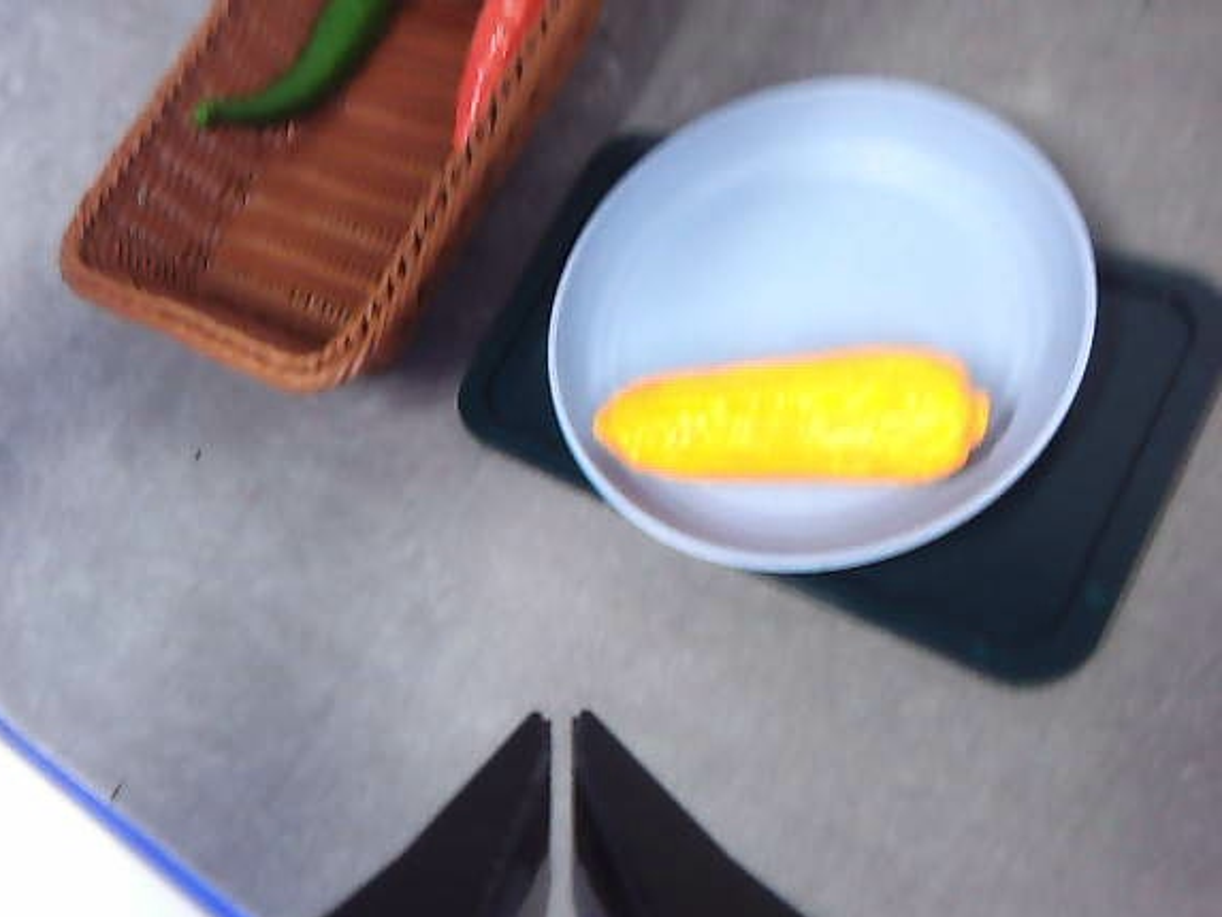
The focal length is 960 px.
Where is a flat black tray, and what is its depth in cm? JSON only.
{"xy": [1116, 534], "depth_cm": 32.6}
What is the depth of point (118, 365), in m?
0.512
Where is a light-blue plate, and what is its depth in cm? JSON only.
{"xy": [817, 192], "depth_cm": 40.4}
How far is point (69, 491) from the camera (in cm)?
49.2
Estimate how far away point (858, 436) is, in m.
0.327
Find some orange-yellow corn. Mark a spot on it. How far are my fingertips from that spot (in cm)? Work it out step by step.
Where the fingertips would meet: at (564, 739), depth ≈ 12.3 cm
Orange-yellow corn: at (796, 416), depth ≈ 33.3 cm
Forward = object depth - fingertip depth = 33.3 - 12.3 = 21.0 cm
Right of the fingertips ≈ 8.2 cm
Down from the fingertips ≈ -6.2 cm
Straight-line distance = sqrt(forward^2 + right^2 + down^2) = sqrt(21.0^2 + 8.2^2 + (-6.2)^2) = 23.4 cm
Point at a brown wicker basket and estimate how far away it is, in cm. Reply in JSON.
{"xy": [282, 235], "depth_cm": 49.0}
